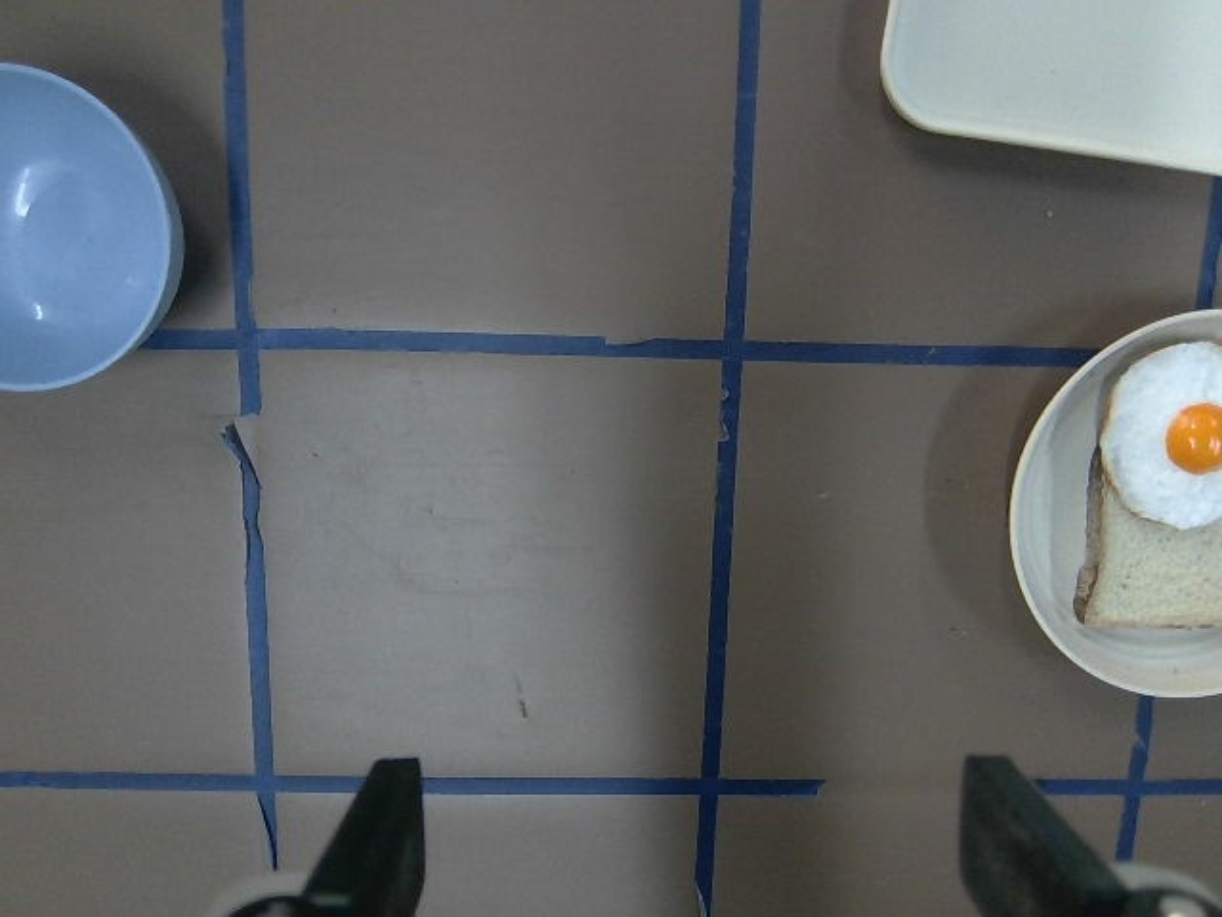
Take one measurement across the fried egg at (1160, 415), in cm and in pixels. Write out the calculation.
Physical size: about 8.5 cm
Opposite edges: (1160, 350), (1160, 522)
Apparent size = 522 - 350 = 172 px
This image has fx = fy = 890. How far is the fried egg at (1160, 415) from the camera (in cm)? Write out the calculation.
Distance = focal length * physical size / apparent size = 890 * 8.5 / 172 = 44.0 cm
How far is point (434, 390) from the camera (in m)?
0.443
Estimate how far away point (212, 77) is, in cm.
41.4
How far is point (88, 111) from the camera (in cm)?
38.5
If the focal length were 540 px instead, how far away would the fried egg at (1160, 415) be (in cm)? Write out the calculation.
Distance = focal length * physical size / apparent size = 540 * 8.5 / 172 = 26.7 cm
